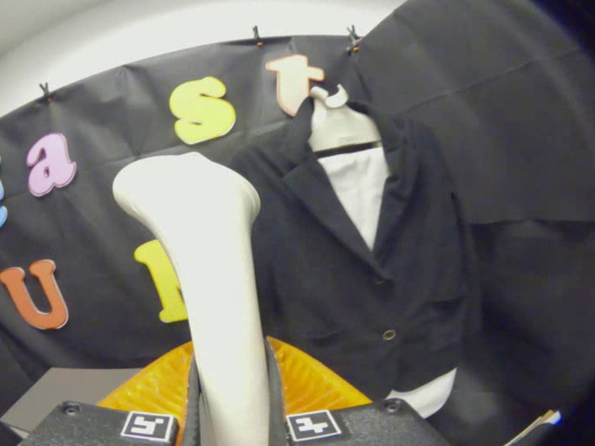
The depth at the point at (68, 365) is 66cm.
By my estimate, the point at (101, 191) is 69cm from the camera.
In the real scene, the point at (96, 85) and the point at (68, 365) are separated by 123cm, point to point.
The point at (162, 339) appears at a camera distance of 77cm.
From the viewpoint of this photo, the point at (430, 180) is 44cm away.
Comparing the point at (96, 85) with the point at (276, 196), the object at greater depth is the point at (96, 85).
The vector from the point at (306, 286) to the point at (101, 191) has a length of 70cm.
From the lens, the point at (306, 286) is about 41cm away.
